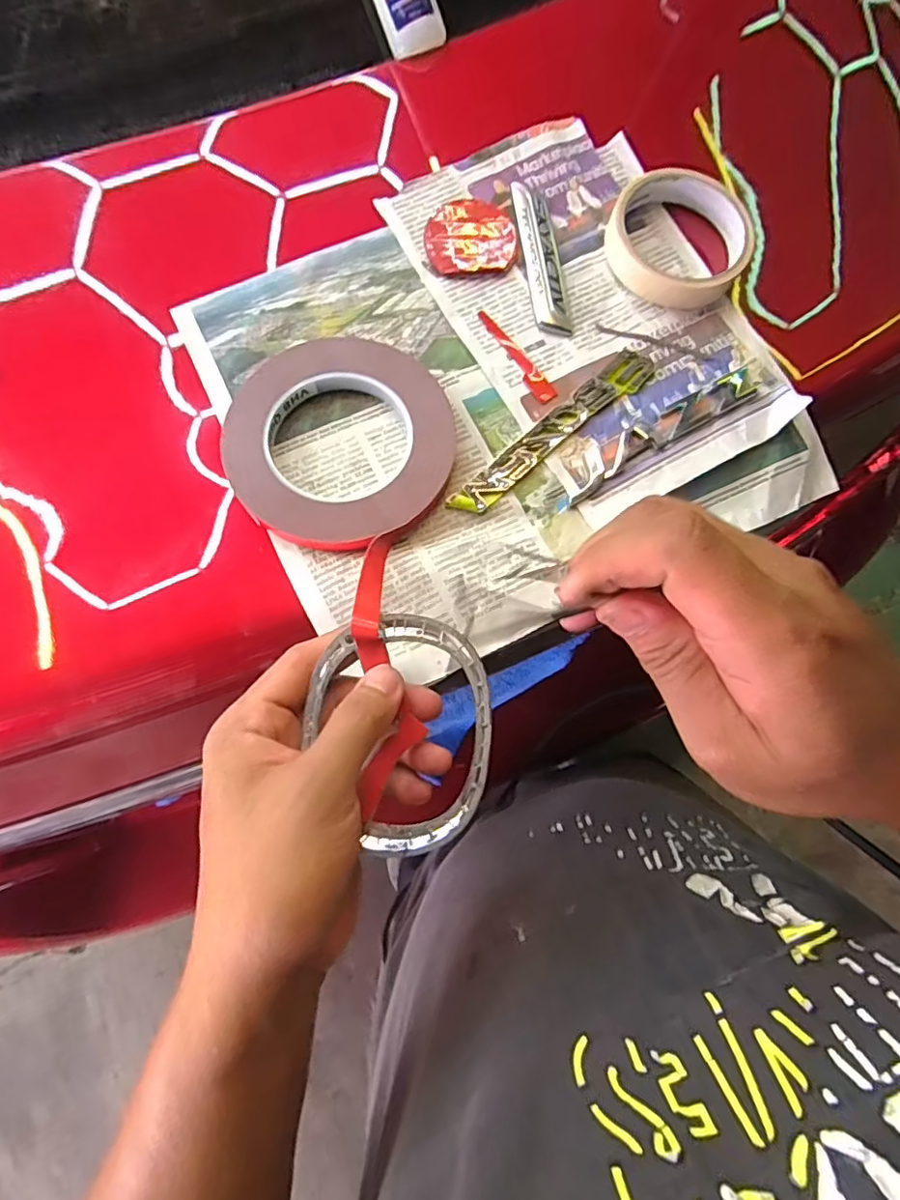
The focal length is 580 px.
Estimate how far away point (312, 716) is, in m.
0.254
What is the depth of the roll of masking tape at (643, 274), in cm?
35.9
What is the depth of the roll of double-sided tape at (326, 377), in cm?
32.3
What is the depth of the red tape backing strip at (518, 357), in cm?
35.0
